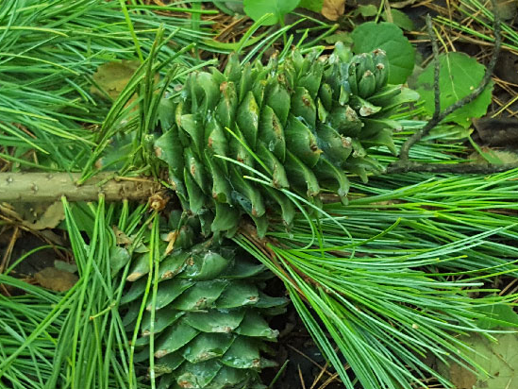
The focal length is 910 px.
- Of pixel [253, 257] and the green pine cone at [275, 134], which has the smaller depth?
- The green pine cone at [275, 134].
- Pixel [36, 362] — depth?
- Around 50.6 centimetres.
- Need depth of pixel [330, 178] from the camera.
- Around 46.2 centimetres.
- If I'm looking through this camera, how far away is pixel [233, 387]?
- Around 49.2 centimetres.
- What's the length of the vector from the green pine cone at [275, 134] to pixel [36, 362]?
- Around 19.2 centimetres.
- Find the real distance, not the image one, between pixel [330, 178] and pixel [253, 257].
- Around 6.9 centimetres.
